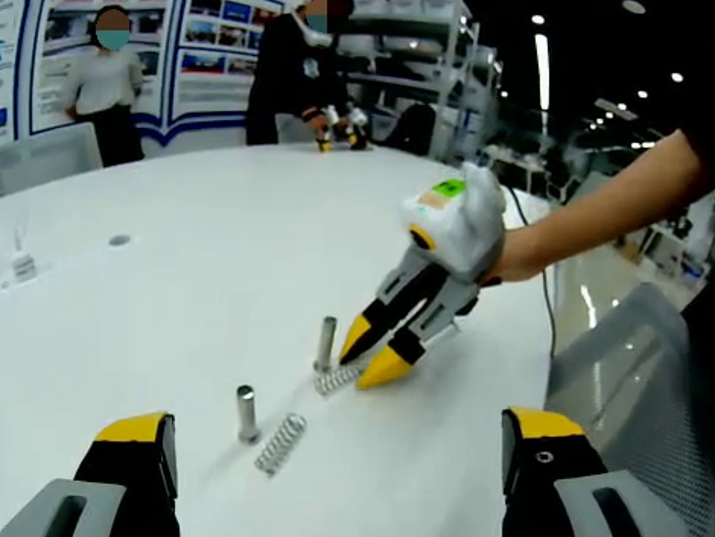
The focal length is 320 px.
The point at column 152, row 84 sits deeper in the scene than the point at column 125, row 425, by 1509 mm.
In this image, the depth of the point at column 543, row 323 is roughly 428 mm.
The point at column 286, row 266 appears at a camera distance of 437 mm.
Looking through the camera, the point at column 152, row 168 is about 785 mm away.
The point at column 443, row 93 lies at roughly 1932 mm from the camera.
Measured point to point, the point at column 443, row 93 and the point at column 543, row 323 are 2001 mm apart.
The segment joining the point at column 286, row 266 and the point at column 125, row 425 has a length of 365 mm.
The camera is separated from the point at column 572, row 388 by 291 mm.
